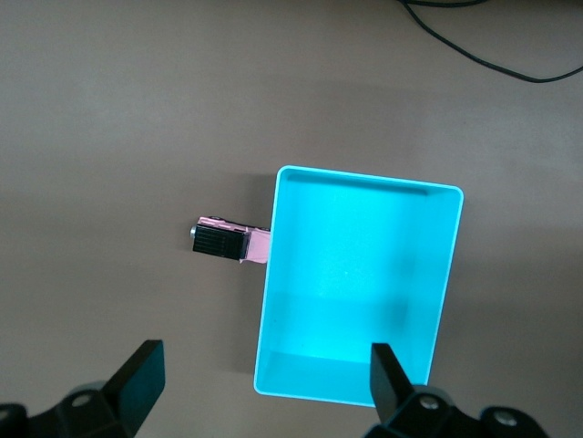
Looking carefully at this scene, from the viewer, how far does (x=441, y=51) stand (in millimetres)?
528

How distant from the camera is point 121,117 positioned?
0.546 metres

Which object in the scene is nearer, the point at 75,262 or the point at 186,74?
the point at 186,74

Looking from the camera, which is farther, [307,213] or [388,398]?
[307,213]

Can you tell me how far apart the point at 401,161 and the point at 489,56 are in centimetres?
20.4

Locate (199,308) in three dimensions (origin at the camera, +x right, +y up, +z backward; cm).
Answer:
(-15.6, -14.7, -58.5)

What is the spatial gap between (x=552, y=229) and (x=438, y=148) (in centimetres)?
22.8

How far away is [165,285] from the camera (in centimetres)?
58.1

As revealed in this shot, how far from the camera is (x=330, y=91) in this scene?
53.8cm

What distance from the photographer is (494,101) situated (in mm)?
537

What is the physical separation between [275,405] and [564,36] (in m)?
0.741

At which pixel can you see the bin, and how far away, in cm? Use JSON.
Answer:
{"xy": [437, 265], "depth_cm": 46.6}

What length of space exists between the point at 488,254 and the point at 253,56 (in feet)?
1.587

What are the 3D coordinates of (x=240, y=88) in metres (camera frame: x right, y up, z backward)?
(-0.081, 0.201, -0.539)

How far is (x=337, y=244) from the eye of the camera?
56.5 centimetres

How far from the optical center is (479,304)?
0.576 m

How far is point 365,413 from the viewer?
0.604 metres
